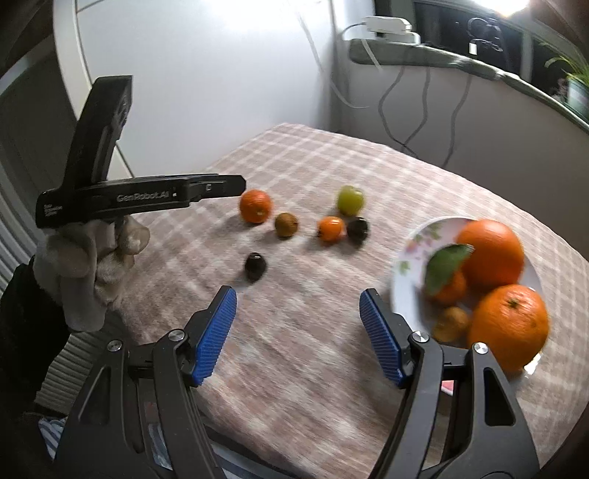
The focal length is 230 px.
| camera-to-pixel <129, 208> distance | 11 cm |
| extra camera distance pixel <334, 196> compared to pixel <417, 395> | 24 cm |
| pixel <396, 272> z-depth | 16 cm |
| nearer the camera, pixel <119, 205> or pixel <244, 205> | Pixel <119, 205> |
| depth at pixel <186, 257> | 24 cm |
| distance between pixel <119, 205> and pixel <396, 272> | 20 cm |
